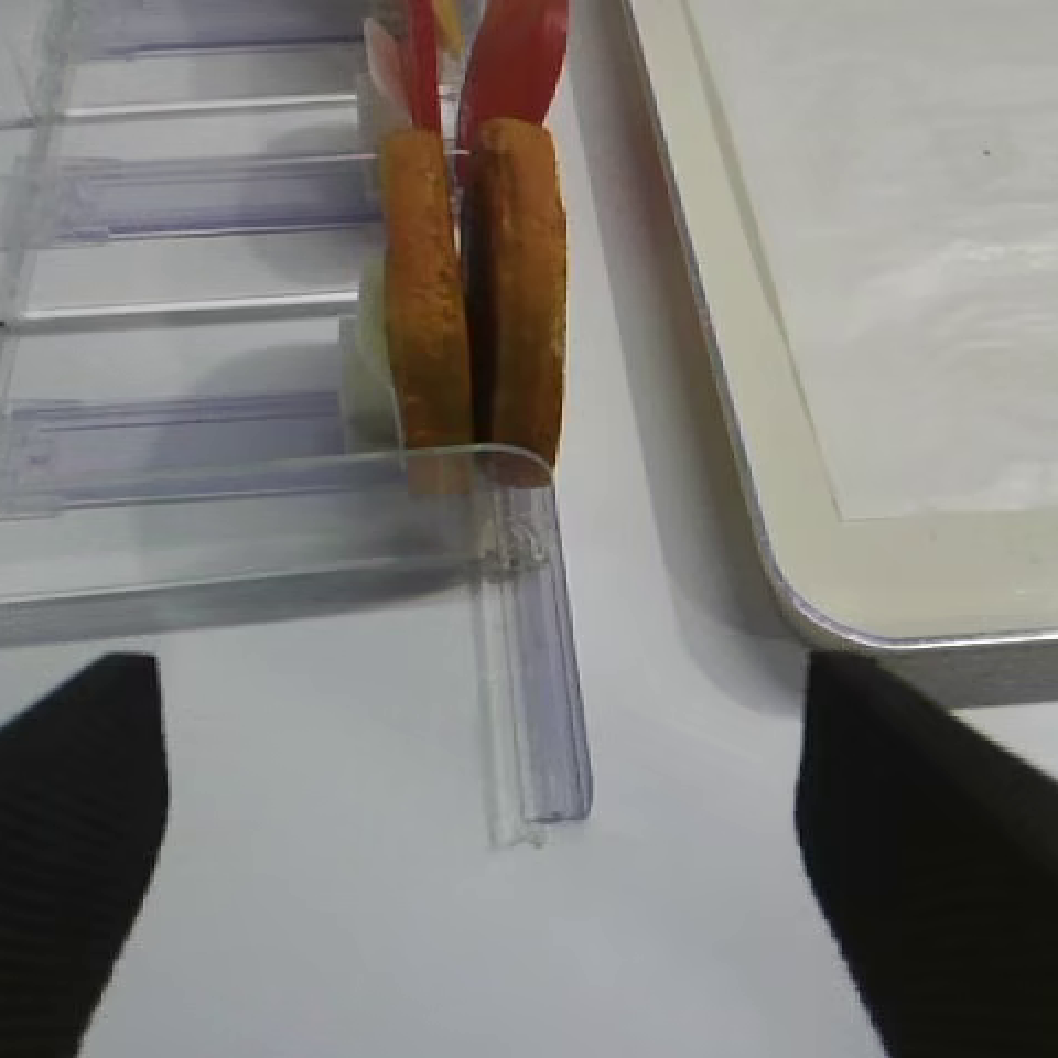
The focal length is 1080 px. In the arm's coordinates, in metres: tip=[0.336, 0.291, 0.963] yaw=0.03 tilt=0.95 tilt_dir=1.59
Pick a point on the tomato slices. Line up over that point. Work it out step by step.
Tomato slices: at (512, 56)
Spot straight below the gripper: (471, 969)
Error right in the image ≈ 0.014 m
Error up in the image ≈ 0.260 m
Image right, in the arm's axes = (cos(yaw), sin(yaw)) = (cos(0.03), sin(0.03)) = (1.000, 0.030)
Image up, in the arm's axes = (-sin(yaw), cos(yaw)) = (-0.030, 1.000)
Move = error right * image right + error up * image up = 0.014 * (1.000, 0.030) + 0.260 * (-0.030, 1.000) = (0.006, 0.260) m
New position = tip + move = (0.336, 0.291) + (0.006, 0.260) = (0.342, 0.551) m
Distance to move = sqrt(0.006^2 + 0.260^2) = 0.260 m
Already lined up (within 0.02 m)? 0.260 >= 0.02, so no
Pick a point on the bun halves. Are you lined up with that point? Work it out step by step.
Bun halves: at (474, 296)
Spot straight below the gripper: (471, 969)
Error right in the image ≈ 0.000 m
Error up in the image ≈ 0.142 m
Image right, in the arm's axes = (cos(yaw), sin(yaw)) = (cos(0.03), sin(0.03)) = (1.000, 0.030)
Image up, in the arm's axes = (-sin(yaw), cos(yaw)) = (-0.030, 1.000)
Move = error right * image right + error up * image up = 0.000 * (1.000, 0.030) + 0.142 * (-0.030, 1.000) = (-0.004, 0.142) m
New position = tip + move = (0.336, 0.291) + (-0.004, 0.142) = (0.332, 0.433) m
Distance to move = sqrt((-0.004)^2 + 0.142^2) = 0.142 m
Lined up (within 0.02 m)? 0.142 >= 0.02, so no
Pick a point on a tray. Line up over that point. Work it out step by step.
Tray: at (810, 519)
Spot straight below the gripper: (471, 969)
Error right in the image ≈ 0.101 m
Error up in the image ≈ 0.121 m
Image right, in the arm's axes = (cos(yaw), sin(yaw)) = (cos(0.03), sin(0.03)) = (1.000, 0.030)
Image up, in the arm's axes = (-sin(yaw), cos(yaw)) = (-0.030, 1.000)
Move = error right * image right + error up * image up = 0.101 * (1.000, 0.030) + 0.121 * (-0.030, 1.000) = (0.097, 0.124) m
New position = tip + move = (0.336, 0.291) + (0.097, 0.124) = (0.433, 0.415) m
Distance to move = sqrt(0.097^2 + 0.124^2) = 0.157 m
Already lined up (within 0.02 m)? 0.157 >= 0.02, so no
